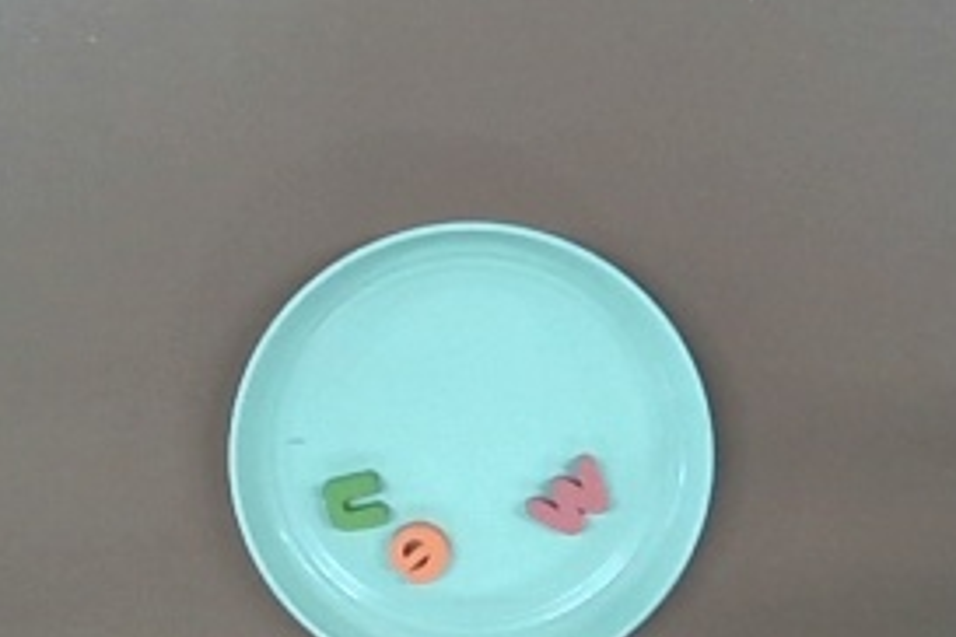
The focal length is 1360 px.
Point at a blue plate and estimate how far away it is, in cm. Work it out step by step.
Location: (456, 362)
Opposite edges: (229, 456), (712, 456)
Apparent size = 712 - 229 = 483 px
Actual size ~ 19.9 cm
Distance from the camera = focal length * actual size / apparent size = 1360 * 19.9 / 483 = 56.0 cm
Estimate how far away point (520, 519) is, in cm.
58.3
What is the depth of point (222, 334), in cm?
57.2
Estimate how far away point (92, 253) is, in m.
0.564
